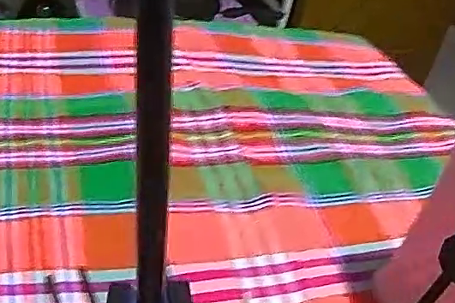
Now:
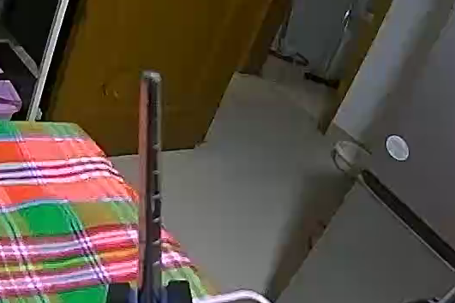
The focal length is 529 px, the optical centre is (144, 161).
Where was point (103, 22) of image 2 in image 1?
out of view
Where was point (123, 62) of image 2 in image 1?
[356, 3]
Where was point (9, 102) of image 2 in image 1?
hidden
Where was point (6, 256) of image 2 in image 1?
[348, 127]
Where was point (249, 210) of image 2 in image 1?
out of view
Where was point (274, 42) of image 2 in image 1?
out of view
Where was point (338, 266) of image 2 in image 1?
out of view
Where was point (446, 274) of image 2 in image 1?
out of view
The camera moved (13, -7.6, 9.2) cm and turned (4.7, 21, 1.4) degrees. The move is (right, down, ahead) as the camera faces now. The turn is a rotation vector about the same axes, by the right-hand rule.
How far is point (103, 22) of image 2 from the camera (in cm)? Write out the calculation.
Same point in image 1: out of view, so can't triangulate
Estimated depth ≈ 159.3 cm
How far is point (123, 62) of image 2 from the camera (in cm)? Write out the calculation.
Same point in image 1: (356, 3)
Lens distortion: too large to triangulate
Estimated depth ≈ 174.9 cm
